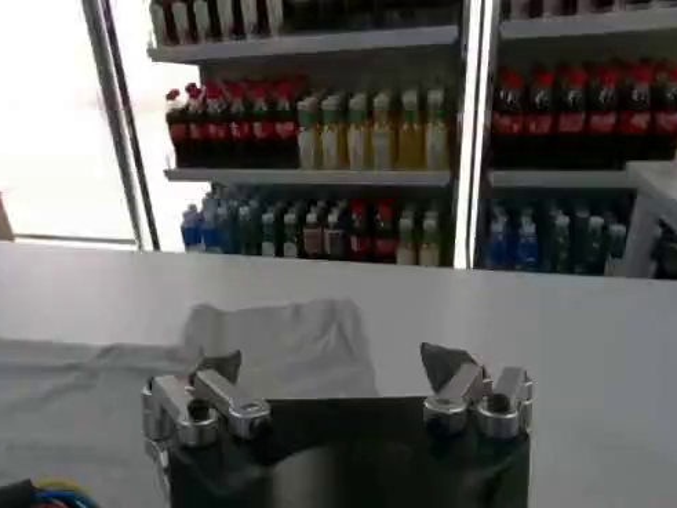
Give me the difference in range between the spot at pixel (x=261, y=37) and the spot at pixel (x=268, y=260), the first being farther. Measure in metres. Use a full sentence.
From the camera, the spot at pixel (x=261, y=37) is more distant than the spot at pixel (x=268, y=260) by 0.670 m.
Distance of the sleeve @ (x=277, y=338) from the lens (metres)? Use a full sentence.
Looking through the camera, the sleeve @ (x=277, y=338) is about 0.443 m away.
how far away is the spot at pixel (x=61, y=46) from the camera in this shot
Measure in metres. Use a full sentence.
The camera depth at the spot at pixel (x=61, y=46) is 2.094 m.
